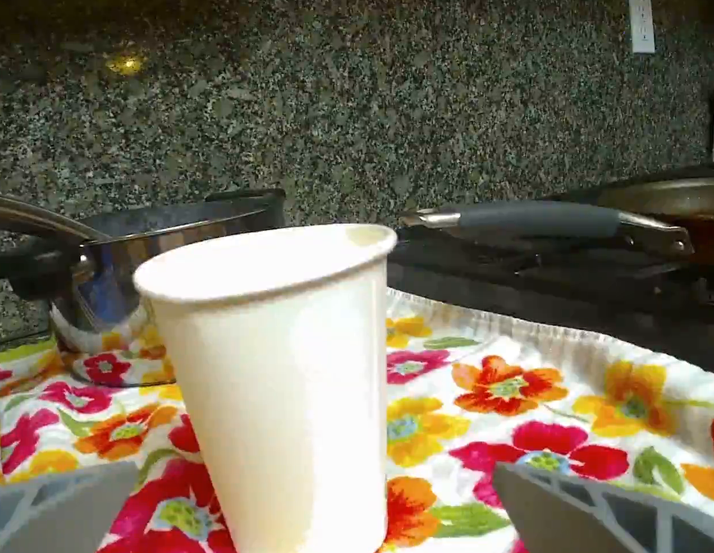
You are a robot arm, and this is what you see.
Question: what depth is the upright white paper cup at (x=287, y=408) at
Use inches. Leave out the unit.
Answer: 6.0

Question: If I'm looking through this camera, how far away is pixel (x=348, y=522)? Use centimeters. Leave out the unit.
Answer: 17.4

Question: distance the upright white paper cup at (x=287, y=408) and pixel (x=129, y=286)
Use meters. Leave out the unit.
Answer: 0.233

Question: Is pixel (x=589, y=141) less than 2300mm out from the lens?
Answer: yes

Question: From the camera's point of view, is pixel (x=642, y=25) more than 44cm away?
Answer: yes

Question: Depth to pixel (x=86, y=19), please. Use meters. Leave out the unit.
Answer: 0.537

